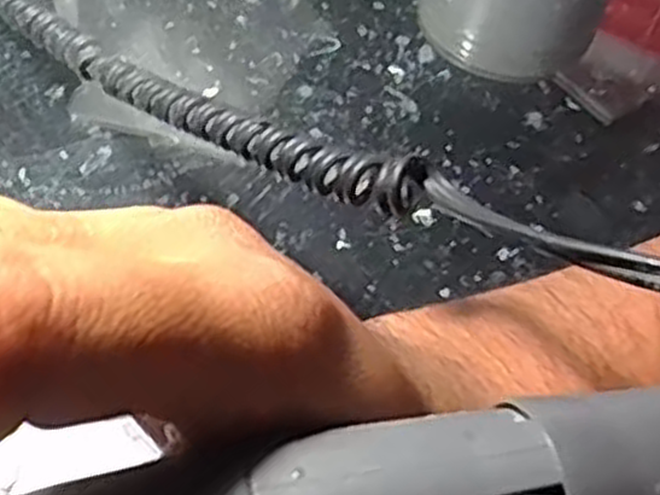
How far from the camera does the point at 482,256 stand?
31.9 centimetres

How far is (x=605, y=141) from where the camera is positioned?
0.352 metres

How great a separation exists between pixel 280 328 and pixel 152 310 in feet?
0.074

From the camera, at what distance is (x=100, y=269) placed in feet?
0.346

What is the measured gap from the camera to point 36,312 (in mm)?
95

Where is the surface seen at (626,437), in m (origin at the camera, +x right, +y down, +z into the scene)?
(0.039, 0.025, 0.128)

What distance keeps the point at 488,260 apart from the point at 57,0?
206 millimetres

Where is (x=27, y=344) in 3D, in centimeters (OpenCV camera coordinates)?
(-3.2, 1.0, 9.4)

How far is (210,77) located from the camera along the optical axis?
351 millimetres

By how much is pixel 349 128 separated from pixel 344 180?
0.142 meters

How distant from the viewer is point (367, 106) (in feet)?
1.152

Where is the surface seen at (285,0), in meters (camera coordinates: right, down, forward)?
(-0.020, -0.106, 0.380)

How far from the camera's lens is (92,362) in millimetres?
100

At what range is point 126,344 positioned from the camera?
0.103 meters

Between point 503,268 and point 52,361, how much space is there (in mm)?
237

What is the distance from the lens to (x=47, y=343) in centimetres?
9.5
